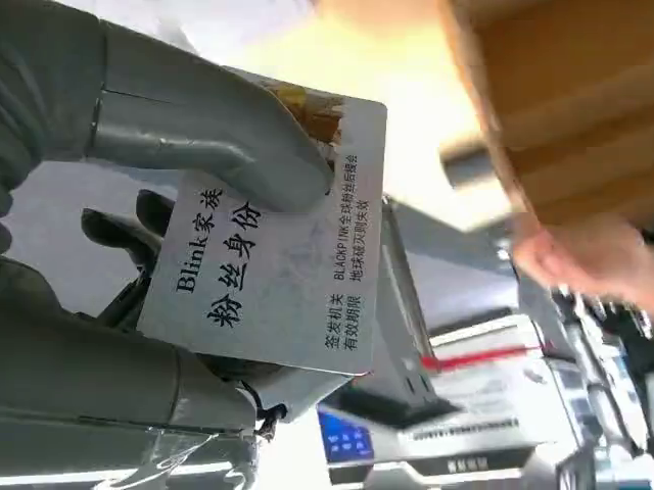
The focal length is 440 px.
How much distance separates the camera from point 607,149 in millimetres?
169

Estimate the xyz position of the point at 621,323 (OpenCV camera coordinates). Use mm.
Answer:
(1216, 323, 1834)

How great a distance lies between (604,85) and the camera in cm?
14.2

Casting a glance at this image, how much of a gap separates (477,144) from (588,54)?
255mm

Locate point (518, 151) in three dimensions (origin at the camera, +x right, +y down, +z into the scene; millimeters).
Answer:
(75, -37, 175)

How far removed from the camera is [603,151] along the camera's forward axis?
16.9 cm

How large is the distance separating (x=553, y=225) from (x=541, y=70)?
70mm

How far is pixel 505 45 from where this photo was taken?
16.5 cm

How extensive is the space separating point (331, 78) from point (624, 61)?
169mm

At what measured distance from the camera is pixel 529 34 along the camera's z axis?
0.163m

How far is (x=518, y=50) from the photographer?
16.1cm

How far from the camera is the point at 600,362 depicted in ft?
6.337

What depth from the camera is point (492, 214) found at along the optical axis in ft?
1.888

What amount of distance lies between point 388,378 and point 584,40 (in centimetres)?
125.3

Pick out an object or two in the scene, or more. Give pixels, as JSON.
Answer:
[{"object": "white card", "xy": [276, 270]}]
